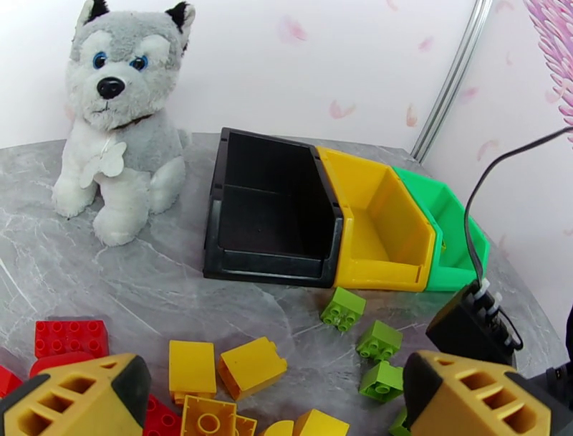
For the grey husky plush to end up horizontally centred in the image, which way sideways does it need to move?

right

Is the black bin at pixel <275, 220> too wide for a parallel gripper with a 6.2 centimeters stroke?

Yep

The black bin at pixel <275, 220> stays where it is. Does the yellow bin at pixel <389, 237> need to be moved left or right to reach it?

left

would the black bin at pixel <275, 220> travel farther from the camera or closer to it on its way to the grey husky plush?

closer

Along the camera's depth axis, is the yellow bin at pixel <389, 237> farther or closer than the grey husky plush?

farther

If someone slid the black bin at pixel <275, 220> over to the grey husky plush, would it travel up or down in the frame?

up

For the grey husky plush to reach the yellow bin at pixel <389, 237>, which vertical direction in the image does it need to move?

down

